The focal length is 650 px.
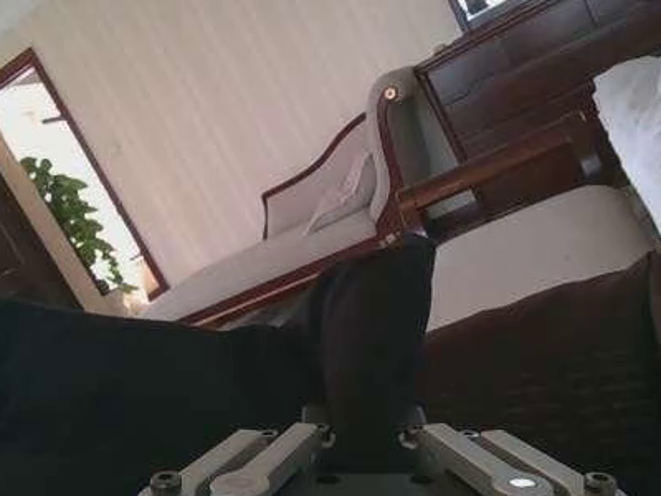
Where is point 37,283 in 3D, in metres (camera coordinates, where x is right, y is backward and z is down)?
(-1.963, -4.319, 0.241)

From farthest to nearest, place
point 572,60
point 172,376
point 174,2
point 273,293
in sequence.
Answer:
point 174,2
point 273,293
point 572,60
point 172,376

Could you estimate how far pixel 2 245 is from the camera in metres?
4.16

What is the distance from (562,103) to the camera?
2850 mm

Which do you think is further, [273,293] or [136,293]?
[136,293]

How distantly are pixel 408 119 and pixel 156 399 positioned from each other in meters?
2.93

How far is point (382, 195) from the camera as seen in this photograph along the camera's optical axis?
294.5 centimetres

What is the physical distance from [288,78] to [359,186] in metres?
0.98

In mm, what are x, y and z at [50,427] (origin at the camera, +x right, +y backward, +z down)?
(-116, -265, 75)

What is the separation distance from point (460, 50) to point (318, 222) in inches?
39.64

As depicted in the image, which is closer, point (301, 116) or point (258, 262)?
point (258, 262)

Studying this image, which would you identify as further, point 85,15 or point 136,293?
point 136,293

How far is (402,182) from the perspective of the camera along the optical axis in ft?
9.46

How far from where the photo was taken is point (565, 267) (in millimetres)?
1055

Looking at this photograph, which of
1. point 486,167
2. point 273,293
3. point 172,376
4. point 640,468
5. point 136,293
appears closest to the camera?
point 172,376

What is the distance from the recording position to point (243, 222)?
395.9 cm

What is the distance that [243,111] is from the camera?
12.311 feet

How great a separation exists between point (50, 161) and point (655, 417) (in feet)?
15.87

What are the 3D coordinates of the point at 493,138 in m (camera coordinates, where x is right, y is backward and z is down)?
(0.743, -2.974, -0.499)

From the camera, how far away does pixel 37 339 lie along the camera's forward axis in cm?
28.0

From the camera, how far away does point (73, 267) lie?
187.23 inches

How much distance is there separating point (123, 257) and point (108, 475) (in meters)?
5.09

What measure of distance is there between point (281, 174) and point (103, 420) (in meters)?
3.57
